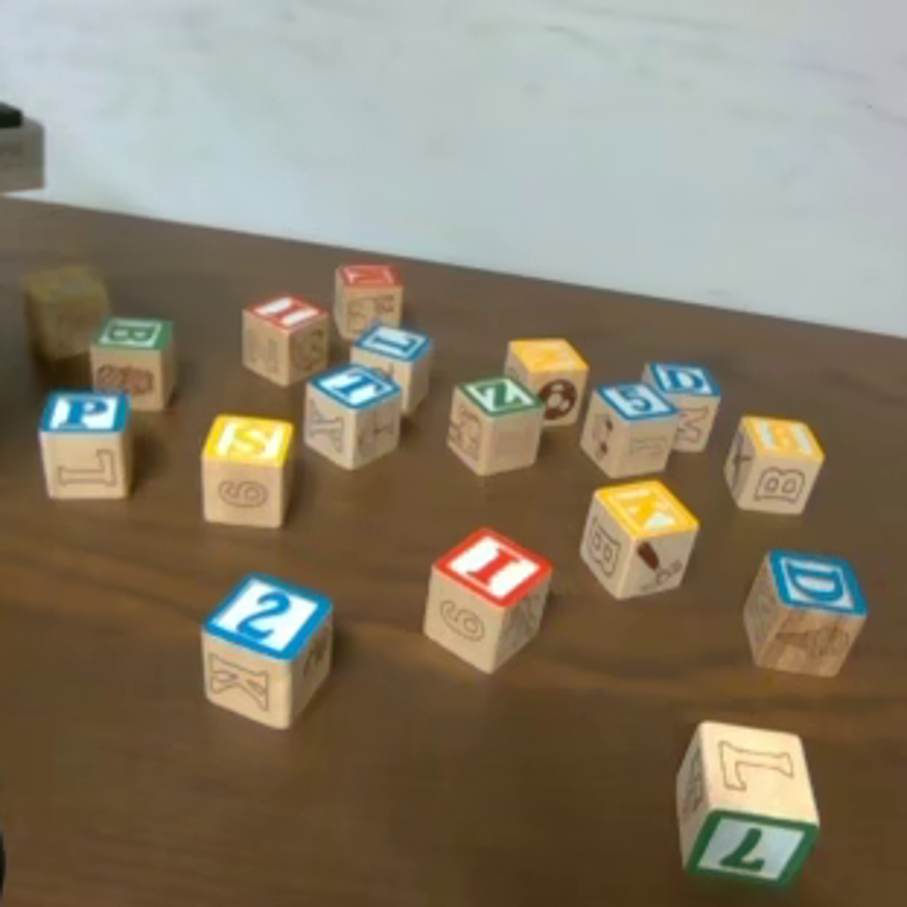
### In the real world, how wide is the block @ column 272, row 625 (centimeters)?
4 centimeters.

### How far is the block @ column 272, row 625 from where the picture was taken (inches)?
11 inches.

